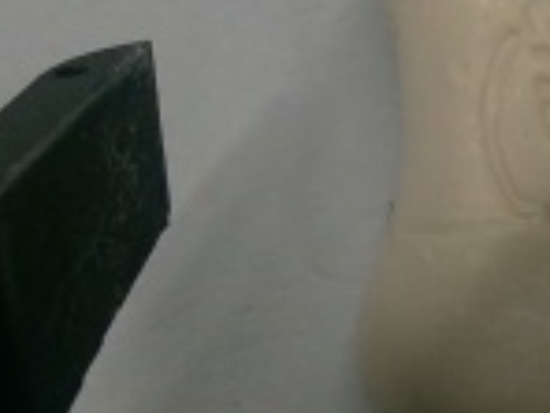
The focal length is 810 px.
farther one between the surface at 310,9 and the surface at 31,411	The surface at 310,9
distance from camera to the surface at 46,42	13.9 cm
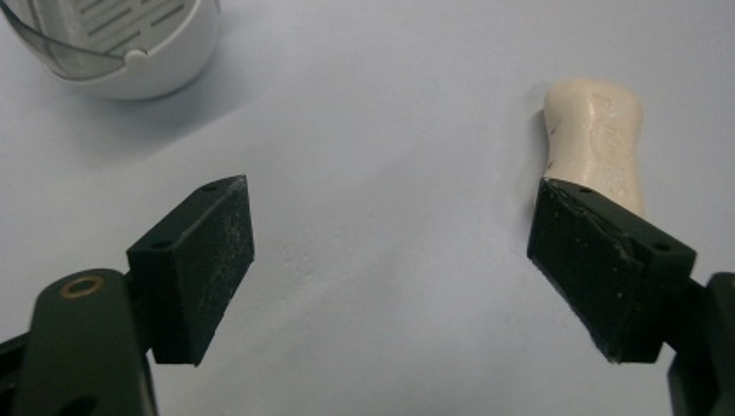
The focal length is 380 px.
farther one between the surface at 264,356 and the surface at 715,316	The surface at 264,356
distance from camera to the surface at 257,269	17.8 cm
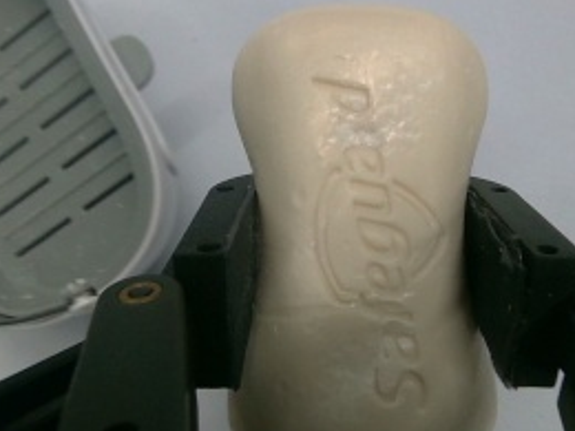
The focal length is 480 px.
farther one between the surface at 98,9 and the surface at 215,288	The surface at 98,9
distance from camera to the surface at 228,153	20.3 cm
